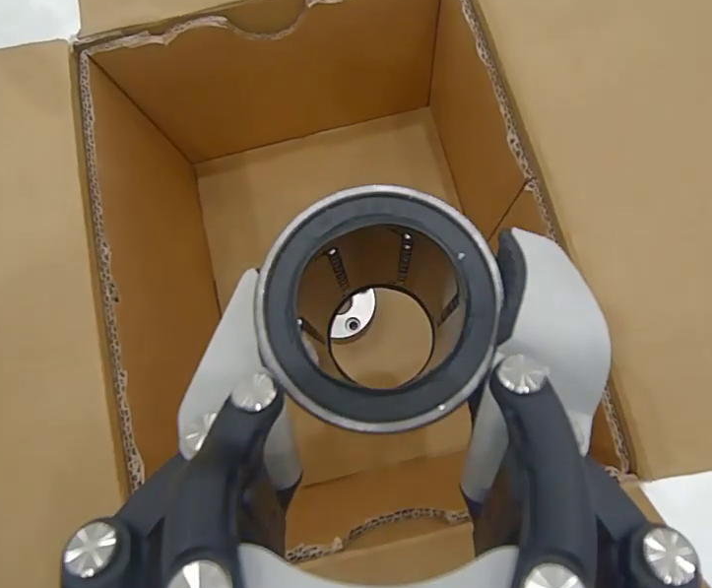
The z-distance from the camera to the surface at 677,400 is 19.3 cm.
The estimated depth of the hollow metal cylinder at 285,335 from the camera is 9.5 cm.
Seen from the camera, the surface at 395,122 lies at a depth of 40.9 cm.
